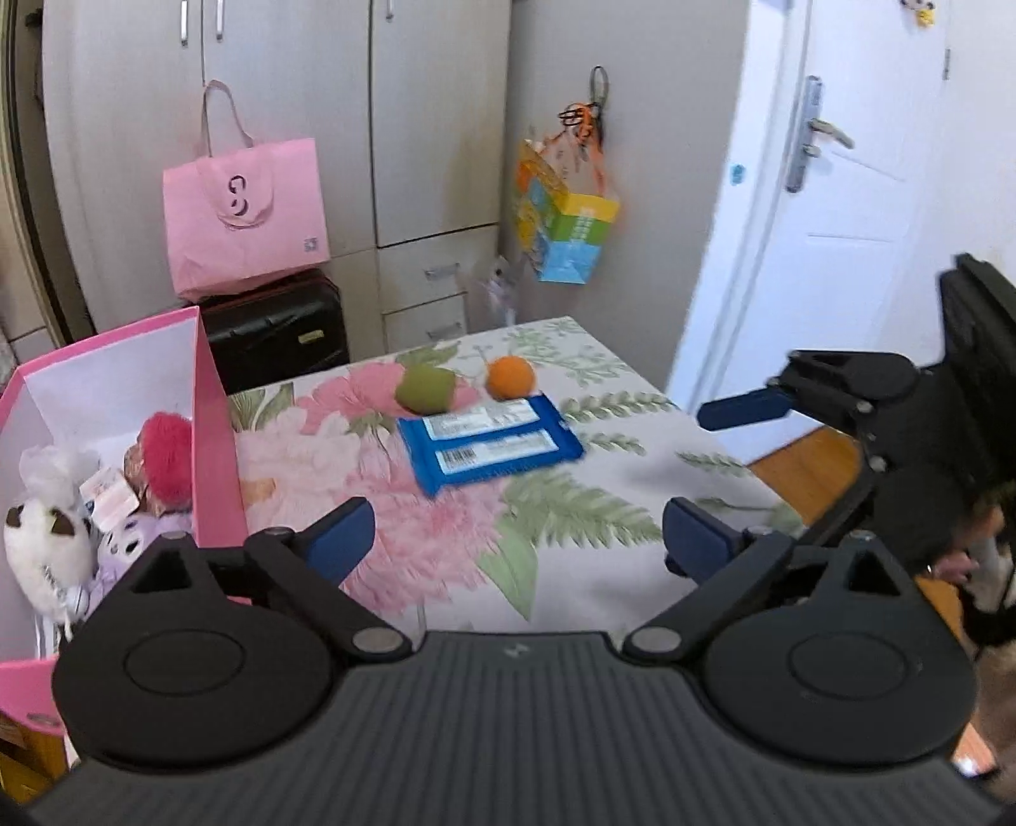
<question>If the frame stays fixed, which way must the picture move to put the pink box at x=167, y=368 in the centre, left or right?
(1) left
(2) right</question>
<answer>(2) right</answer>
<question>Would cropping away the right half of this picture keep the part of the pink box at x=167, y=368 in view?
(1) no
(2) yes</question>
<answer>(2) yes</answer>
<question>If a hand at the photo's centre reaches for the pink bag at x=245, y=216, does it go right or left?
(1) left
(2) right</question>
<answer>(1) left</answer>
